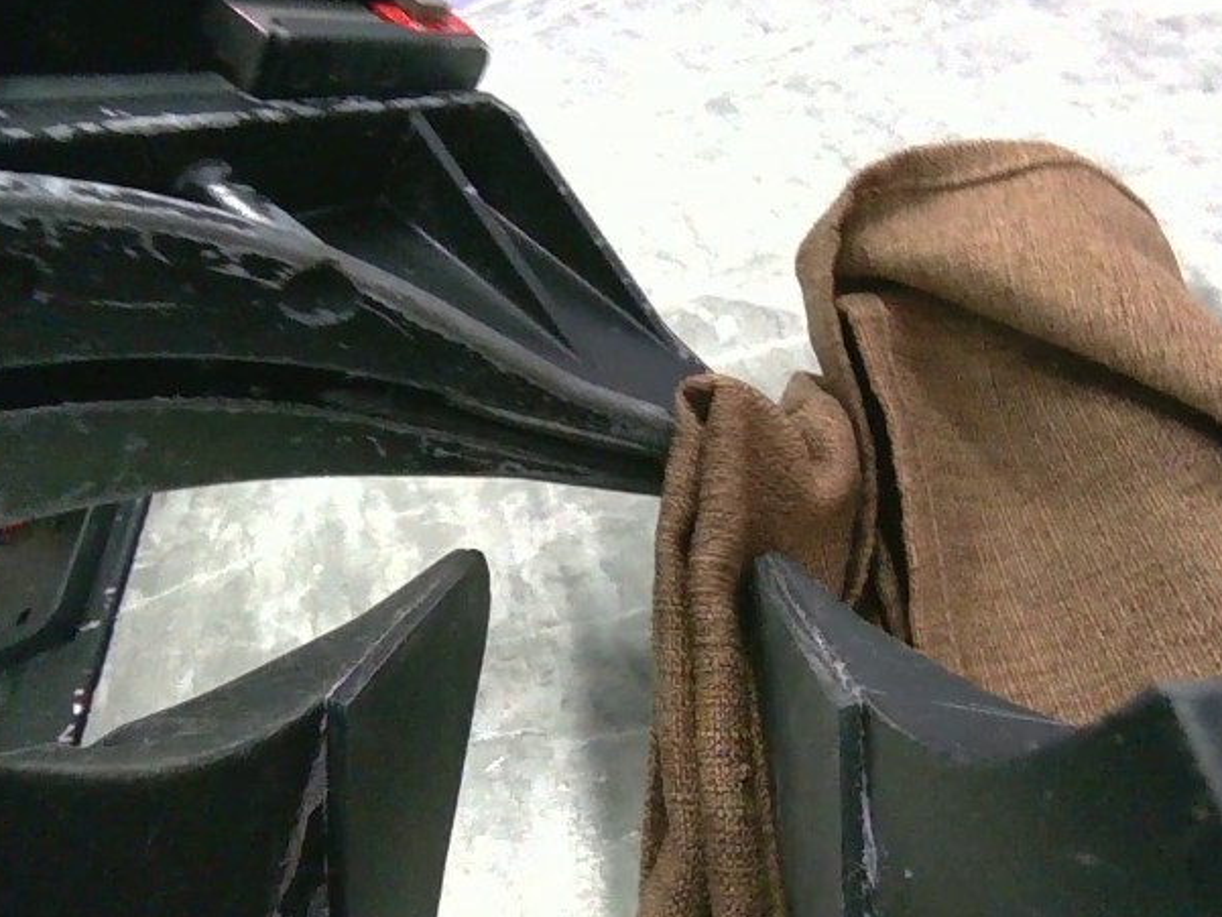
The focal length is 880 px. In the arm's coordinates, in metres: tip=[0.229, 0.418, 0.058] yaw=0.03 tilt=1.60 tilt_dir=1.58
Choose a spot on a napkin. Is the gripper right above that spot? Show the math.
Napkin: pixel (1078, 425)
Going straight down, the gripper lands at: (718, 691)
Gap right in the picture: about 0.079 m
Gap up in the picture: about 0.024 m
Picture right, in the arm's axes = (cos(yaw), sin(yaw)) = (cos(0.03), sin(0.03)) = (1.000, 0.030)
Picture up, in the arm's axes = (-sin(yaw), cos(yaw)) = (-0.030, 1.000)
Move = gap right * picture right + gap up * picture up = 0.079 * (1.000, 0.030) + 0.024 * (-0.030, 1.000) = (0.078, 0.026) m
Target = tip + move = (0.229, 0.418) + (0.078, 0.026) = (0.307, 0.444) m
Distance to move = sqrt(0.078^2 + 0.026^2) = 0.082 m
Lined up (within 0.02 m)? 0.082 >= 0.02, so no
